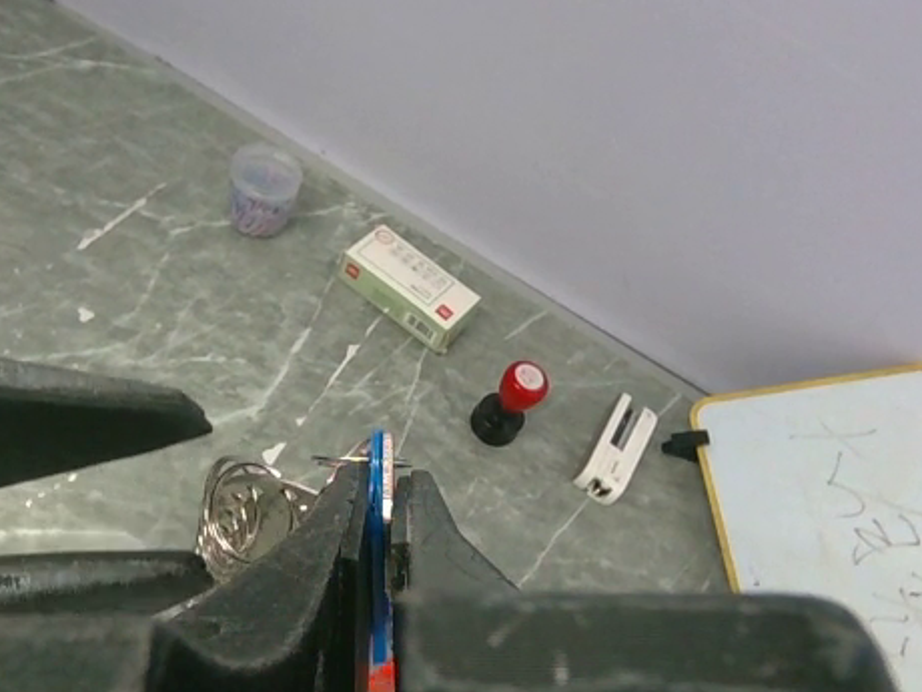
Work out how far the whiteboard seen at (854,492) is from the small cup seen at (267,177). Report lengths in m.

0.542 meters

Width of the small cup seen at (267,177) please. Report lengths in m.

0.054 meters

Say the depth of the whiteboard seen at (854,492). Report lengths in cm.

62.7 centimeters

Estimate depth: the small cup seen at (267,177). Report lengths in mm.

658 millimeters

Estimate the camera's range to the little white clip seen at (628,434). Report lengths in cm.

66.3 centimeters

